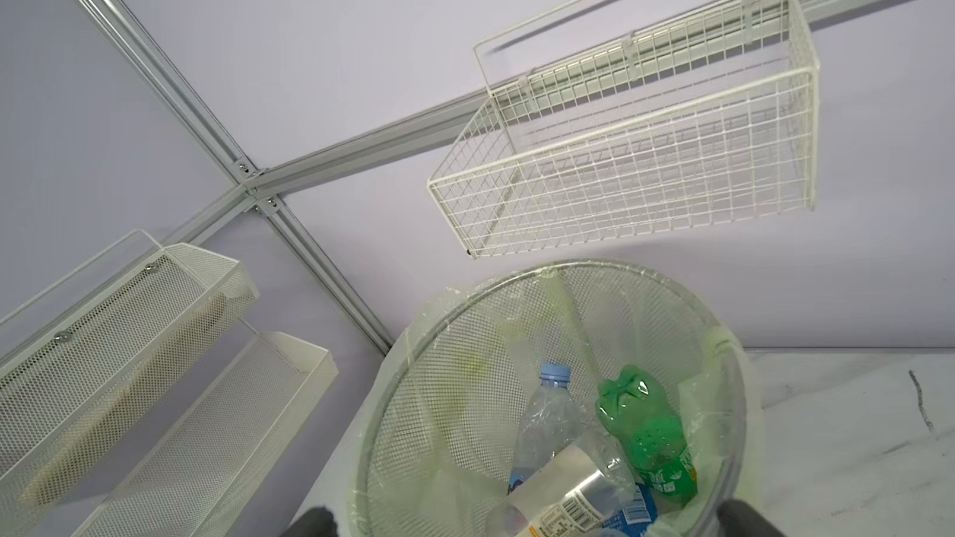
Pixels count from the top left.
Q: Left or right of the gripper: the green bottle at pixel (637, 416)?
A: It's right for the green bottle at pixel (637, 416).
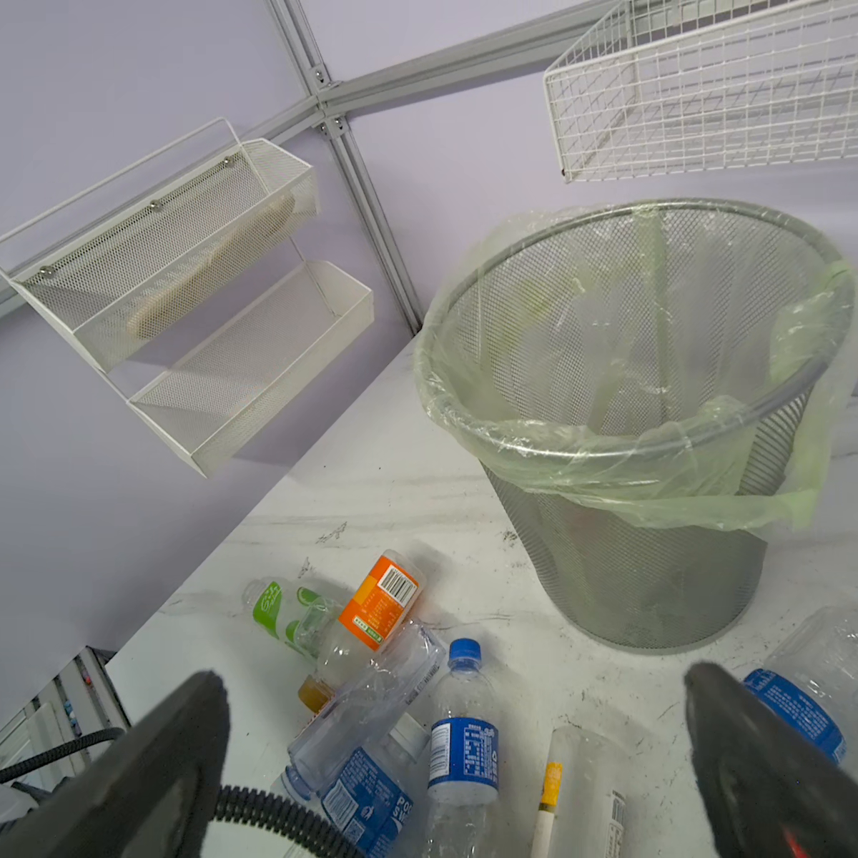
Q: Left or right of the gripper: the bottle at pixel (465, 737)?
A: It's right for the bottle at pixel (465, 737).
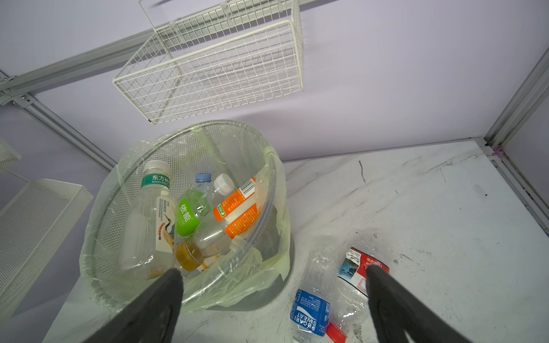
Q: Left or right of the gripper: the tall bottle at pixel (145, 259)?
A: It's left for the tall bottle at pixel (145, 259).
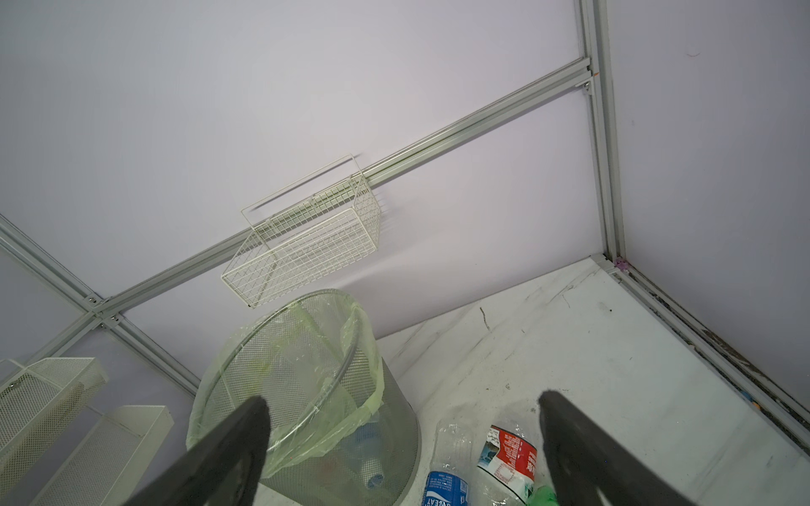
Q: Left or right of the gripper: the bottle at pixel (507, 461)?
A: It's right for the bottle at pixel (507, 461).
